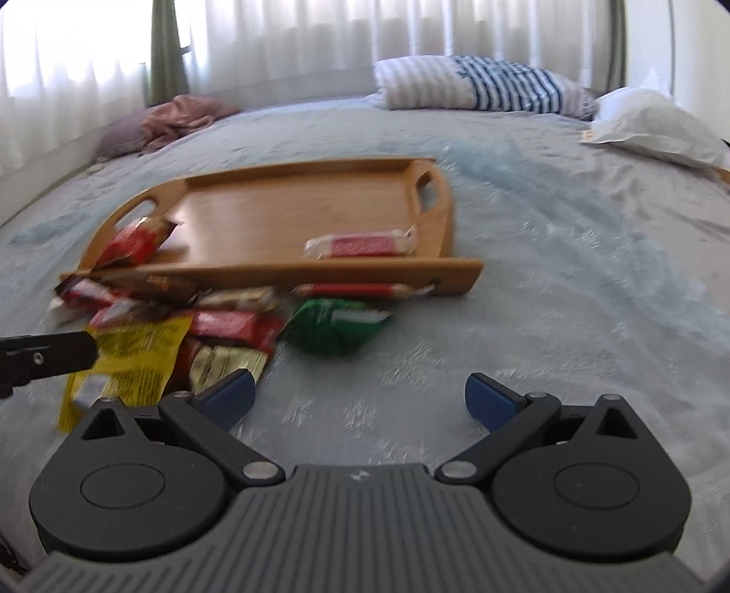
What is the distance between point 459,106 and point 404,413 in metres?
1.137

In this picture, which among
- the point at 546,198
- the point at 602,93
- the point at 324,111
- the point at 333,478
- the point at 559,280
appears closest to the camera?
the point at 333,478

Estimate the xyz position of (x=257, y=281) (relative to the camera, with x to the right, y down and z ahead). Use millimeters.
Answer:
(-68, -7, 217)

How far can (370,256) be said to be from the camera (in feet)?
0.798

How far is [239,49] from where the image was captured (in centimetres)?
131.1

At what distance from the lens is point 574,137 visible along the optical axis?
0.719 meters

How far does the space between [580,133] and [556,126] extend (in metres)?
0.085

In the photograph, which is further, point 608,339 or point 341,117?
point 341,117

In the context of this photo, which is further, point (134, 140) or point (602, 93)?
point (602, 93)

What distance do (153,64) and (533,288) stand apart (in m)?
1.818

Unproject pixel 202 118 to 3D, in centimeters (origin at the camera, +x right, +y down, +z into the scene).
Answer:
(-63.7, -69.2, 113.5)

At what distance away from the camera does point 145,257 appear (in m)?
0.255

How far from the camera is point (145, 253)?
255 millimetres

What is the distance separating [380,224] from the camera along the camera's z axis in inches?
11.59

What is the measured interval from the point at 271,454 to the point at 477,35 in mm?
1767

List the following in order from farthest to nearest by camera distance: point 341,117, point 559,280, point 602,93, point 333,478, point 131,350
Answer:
point 602,93 > point 341,117 > point 559,280 > point 131,350 > point 333,478

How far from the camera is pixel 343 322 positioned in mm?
173

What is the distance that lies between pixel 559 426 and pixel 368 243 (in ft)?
0.644

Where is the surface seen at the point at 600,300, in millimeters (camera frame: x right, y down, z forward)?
(166, 6, 195)

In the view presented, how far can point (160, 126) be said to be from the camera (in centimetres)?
93.5

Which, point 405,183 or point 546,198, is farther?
point 405,183

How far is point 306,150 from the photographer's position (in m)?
0.549

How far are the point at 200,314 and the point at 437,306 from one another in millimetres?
149
